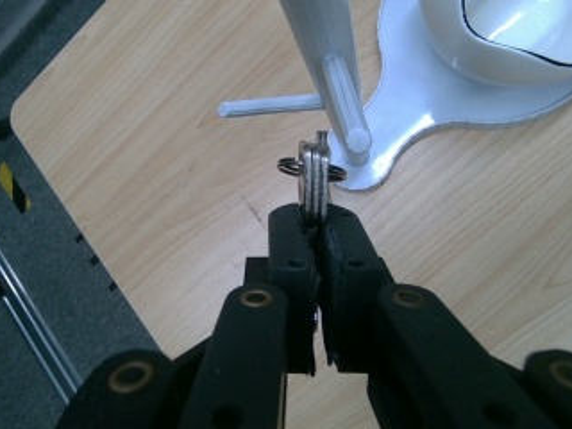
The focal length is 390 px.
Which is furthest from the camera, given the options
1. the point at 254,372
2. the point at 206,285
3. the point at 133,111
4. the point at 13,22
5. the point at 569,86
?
the point at 13,22

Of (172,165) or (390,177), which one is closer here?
(390,177)

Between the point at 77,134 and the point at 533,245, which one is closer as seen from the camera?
the point at 533,245

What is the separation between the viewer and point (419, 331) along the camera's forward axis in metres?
0.064

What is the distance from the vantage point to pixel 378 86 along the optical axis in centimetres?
31.0

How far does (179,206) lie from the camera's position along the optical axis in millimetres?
356

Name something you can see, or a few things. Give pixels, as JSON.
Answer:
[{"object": "side peg", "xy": [342, 100]}]

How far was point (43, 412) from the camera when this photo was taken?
1.080m

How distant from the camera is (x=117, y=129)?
0.377 meters

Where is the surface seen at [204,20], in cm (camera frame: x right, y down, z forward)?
(-7.8, -18.5, 36.6)

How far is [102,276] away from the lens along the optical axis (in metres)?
1.062

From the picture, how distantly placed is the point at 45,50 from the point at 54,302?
2.531 ft

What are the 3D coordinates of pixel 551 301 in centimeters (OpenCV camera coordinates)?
(19.0, 6.2, 28.3)

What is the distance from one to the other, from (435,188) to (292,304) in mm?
257

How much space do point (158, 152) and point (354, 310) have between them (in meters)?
0.325

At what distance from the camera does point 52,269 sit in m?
1.103

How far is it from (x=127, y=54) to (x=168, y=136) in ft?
0.331

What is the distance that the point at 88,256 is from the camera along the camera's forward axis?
3.535ft
